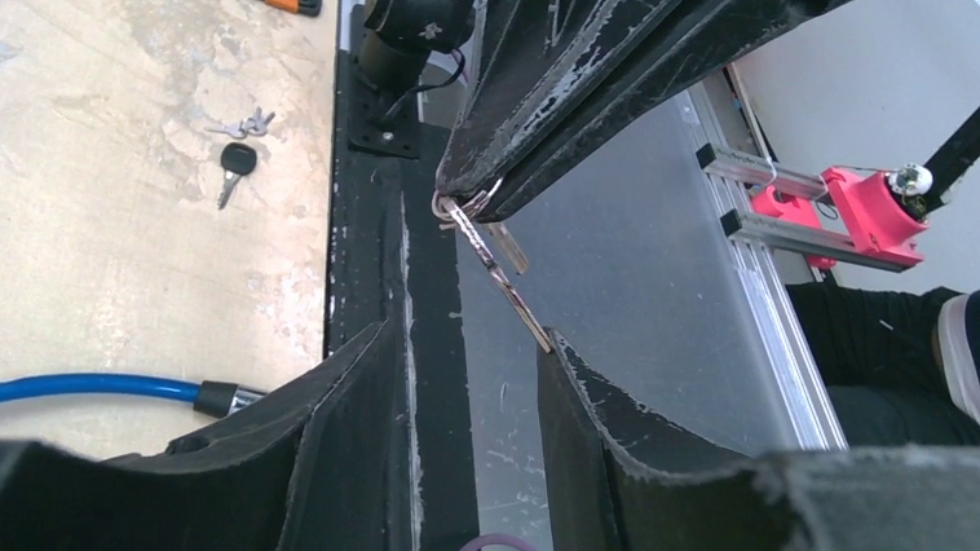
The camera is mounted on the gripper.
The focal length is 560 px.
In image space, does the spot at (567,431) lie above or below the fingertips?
below
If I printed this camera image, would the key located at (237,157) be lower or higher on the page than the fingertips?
higher
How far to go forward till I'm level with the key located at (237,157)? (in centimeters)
around 27.7 centimeters
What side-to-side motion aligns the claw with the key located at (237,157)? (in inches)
8.0 inches left
